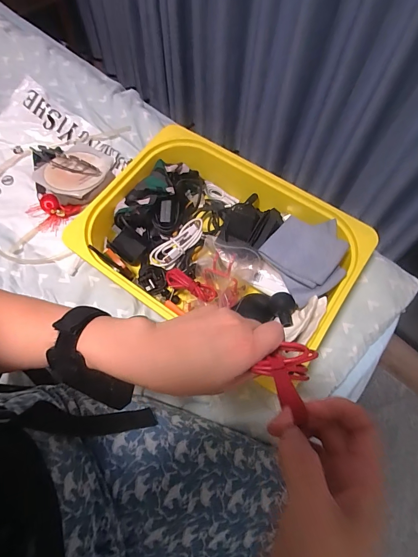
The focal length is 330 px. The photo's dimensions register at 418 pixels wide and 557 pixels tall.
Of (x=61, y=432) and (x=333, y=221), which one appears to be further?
(x=333, y=221)

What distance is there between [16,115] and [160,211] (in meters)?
0.41

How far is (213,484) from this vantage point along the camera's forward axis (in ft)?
1.30

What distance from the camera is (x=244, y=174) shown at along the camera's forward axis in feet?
1.94

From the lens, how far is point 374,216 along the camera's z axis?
1108 millimetres

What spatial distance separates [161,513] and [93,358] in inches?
9.42

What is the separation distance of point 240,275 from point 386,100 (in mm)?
692

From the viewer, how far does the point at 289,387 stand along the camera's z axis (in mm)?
236

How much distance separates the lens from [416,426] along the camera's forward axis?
3.418 ft

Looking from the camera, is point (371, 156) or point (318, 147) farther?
point (318, 147)

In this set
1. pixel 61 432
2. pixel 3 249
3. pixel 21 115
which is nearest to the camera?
pixel 61 432

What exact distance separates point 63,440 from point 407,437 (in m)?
1.09

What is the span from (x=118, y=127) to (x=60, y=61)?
266 millimetres

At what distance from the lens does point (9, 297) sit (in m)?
0.31

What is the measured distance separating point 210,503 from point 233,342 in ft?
0.85

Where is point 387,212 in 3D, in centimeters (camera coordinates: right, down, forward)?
(59.0, -21.8, 107.2)

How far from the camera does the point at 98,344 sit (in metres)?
0.26

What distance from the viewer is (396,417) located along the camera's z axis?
3.484ft

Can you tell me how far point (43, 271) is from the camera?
573mm

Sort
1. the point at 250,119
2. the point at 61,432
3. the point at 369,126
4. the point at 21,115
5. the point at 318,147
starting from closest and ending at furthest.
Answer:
the point at 61,432 → the point at 21,115 → the point at 369,126 → the point at 318,147 → the point at 250,119

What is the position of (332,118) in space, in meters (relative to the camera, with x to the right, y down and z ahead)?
(0.398, -0.514, 1.044)

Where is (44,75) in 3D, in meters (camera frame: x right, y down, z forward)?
(-0.389, -0.482, 0.771)

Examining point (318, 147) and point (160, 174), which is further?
point (318, 147)
